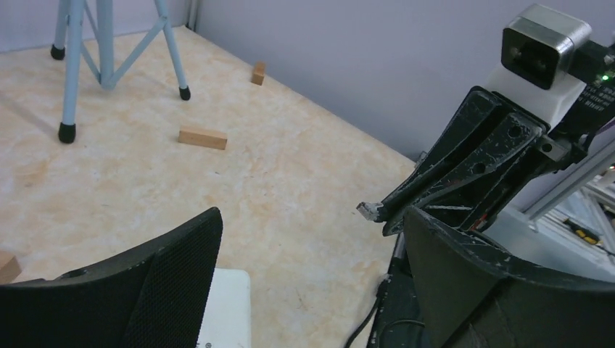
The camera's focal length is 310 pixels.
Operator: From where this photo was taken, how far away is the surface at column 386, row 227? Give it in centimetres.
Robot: It's roughly 23 centimeters from the lens.
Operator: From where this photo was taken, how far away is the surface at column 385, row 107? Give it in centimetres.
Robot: It's roughly 78 centimeters from the lens.
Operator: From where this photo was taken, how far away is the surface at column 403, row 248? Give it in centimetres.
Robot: It's roughly 52 centimeters from the lens.
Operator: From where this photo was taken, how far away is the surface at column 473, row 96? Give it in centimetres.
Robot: It's roughly 23 centimeters from the lens.
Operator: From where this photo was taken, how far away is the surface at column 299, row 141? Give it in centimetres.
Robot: It's roughly 64 centimeters from the lens.
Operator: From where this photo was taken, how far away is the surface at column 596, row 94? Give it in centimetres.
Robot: It's roughly 23 centimeters from the lens.
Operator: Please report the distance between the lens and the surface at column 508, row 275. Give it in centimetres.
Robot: Close to 7 centimeters.
